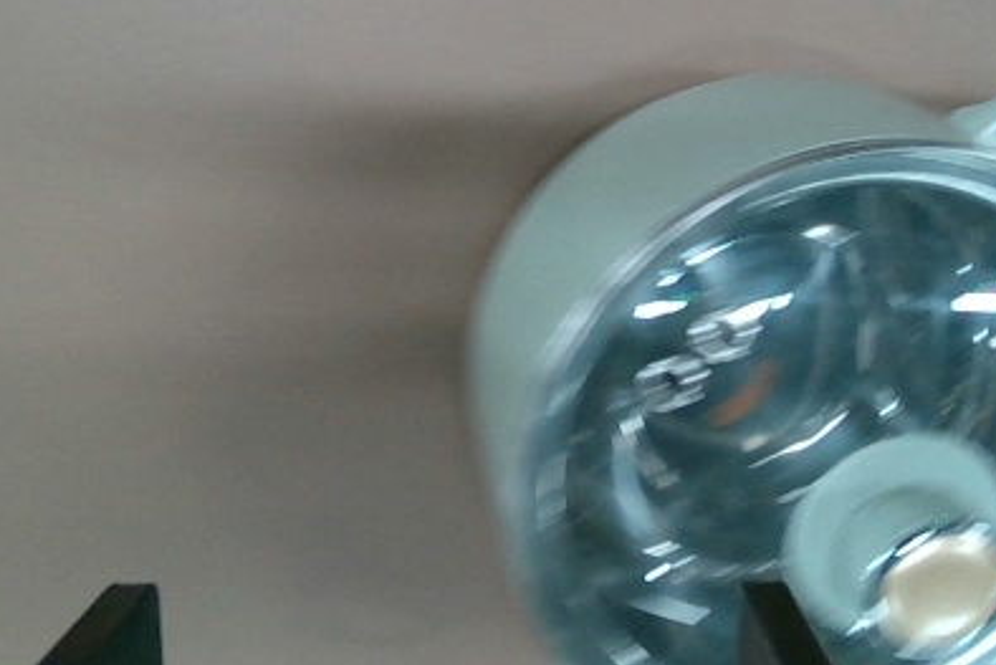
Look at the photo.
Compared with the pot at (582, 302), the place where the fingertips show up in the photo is lower.
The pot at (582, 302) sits 14.4cm from the gripper's fingertips.
